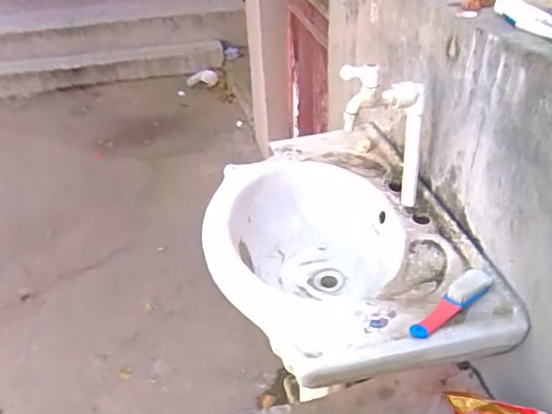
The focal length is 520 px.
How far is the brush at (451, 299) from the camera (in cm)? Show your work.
Edge pixels: (409, 334), (487, 273)
Actual span across the line of sight ≈ 13.9 cm
Apparent span = √((487 − 409)² + (334 − 273)²) = 99 px
Depth = focal length × actual span / apparent span = 520 × 13.9 / 99 = 73.0 cm
